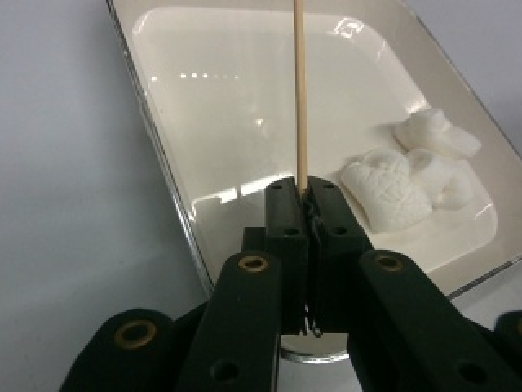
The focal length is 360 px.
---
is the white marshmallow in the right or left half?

right

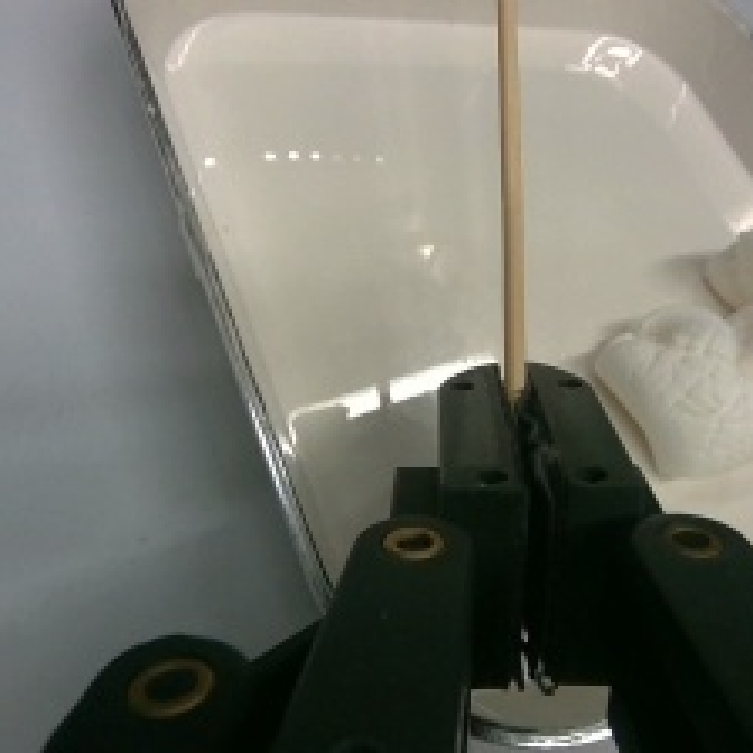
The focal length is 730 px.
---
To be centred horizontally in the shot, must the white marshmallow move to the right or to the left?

left

